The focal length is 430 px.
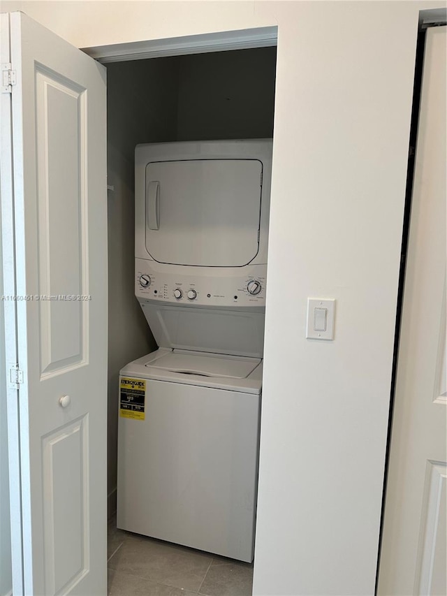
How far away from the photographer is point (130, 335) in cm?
233

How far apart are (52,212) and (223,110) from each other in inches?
71.1

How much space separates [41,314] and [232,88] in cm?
207

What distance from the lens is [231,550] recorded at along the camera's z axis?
192 centimetres

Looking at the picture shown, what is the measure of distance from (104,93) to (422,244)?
1.15m

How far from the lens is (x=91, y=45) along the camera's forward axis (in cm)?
137

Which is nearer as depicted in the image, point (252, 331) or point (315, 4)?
point (315, 4)

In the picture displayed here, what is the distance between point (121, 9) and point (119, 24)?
42 millimetres

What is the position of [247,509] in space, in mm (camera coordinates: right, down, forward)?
(104, 911, 1872)

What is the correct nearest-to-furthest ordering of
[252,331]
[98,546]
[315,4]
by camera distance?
[315,4] < [98,546] < [252,331]

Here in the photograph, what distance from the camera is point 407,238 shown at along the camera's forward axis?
1249 millimetres

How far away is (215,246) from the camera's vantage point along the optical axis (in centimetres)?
202

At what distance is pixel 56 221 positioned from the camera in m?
1.30

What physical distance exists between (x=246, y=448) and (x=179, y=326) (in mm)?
705

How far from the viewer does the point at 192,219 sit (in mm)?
2037

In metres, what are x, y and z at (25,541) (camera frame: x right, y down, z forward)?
(-0.58, 0.71, 1.27)

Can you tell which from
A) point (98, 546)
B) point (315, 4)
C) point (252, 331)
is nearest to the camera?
point (315, 4)

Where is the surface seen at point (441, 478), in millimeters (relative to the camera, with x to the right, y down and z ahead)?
(635, 526, 1261)

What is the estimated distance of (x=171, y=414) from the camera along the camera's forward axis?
76.5 inches

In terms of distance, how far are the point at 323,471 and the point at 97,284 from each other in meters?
0.96

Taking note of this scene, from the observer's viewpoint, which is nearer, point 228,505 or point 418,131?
point 418,131

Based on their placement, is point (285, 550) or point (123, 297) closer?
point (285, 550)

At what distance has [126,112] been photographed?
7.28ft
